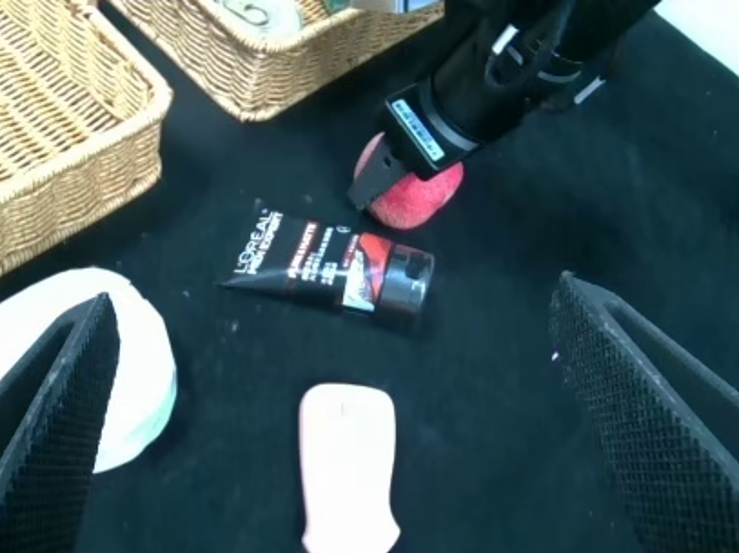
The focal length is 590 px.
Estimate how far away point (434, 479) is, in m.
0.348
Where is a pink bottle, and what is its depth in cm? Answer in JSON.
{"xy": [345, 475], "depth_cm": 30.7}
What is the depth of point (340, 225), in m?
0.419
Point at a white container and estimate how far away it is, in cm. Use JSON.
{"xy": [142, 372], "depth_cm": 29.8}
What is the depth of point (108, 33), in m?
0.353
